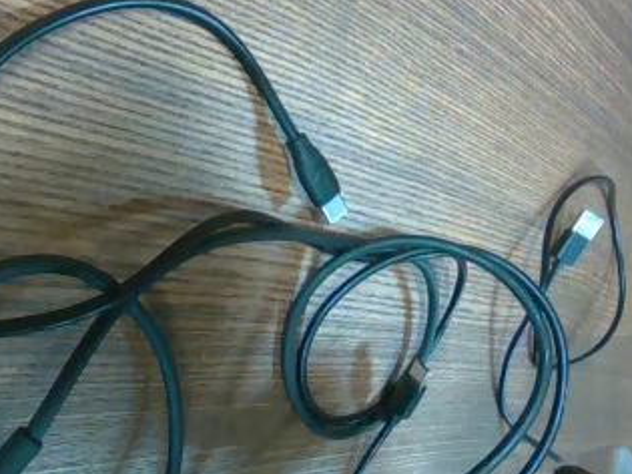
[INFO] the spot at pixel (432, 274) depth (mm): 264
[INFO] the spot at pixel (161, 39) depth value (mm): 157
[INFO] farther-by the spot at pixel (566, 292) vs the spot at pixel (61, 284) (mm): 228
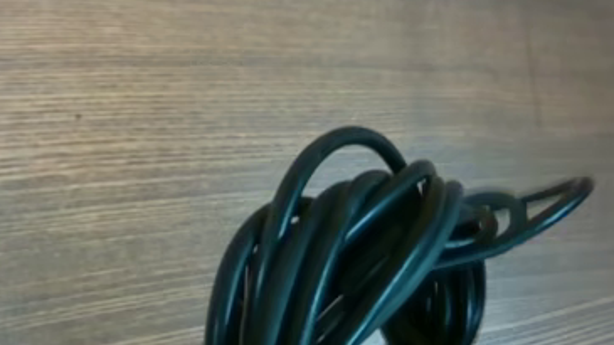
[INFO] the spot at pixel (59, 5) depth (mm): 259
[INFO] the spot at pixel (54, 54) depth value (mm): 252
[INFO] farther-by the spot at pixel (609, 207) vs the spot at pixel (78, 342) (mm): 202
